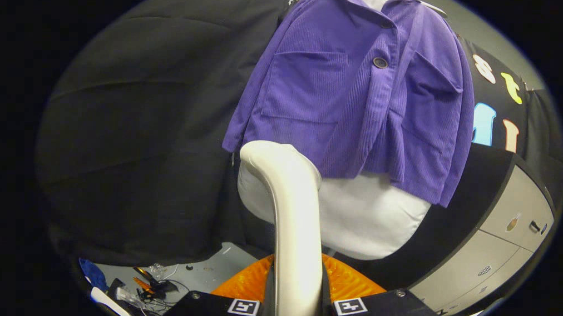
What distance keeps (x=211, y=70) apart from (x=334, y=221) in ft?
2.612

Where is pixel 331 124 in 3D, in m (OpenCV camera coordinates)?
(0.068, -0.056, 0.245)

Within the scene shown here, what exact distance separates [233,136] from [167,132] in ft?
1.720

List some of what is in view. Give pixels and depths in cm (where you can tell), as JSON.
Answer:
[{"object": "purple jacket", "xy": [347, 92], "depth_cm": 23.1}, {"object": "steamer", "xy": [291, 220], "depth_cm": 11.7}, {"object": "cabinet", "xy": [497, 247]}, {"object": "plain matt white form", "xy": [369, 220], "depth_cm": 22.8}]

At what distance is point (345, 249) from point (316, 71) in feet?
1.062

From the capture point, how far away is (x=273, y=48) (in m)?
0.279

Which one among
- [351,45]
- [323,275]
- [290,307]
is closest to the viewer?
[290,307]

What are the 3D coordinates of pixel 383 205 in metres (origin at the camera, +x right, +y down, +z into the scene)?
(0.143, 0.073, 0.219)

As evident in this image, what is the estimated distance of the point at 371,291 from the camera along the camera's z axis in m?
0.066

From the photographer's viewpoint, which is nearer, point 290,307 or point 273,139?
point 290,307

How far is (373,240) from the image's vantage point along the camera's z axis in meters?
0.224

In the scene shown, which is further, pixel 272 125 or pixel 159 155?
pixel 159 155

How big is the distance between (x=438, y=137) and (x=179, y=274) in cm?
152.4

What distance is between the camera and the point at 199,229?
898 millimetres

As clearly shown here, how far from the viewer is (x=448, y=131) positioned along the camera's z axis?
0.569 ft

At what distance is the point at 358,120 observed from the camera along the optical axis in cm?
21.5

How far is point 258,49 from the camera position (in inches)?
29.81

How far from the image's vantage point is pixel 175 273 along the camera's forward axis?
87.9 cm
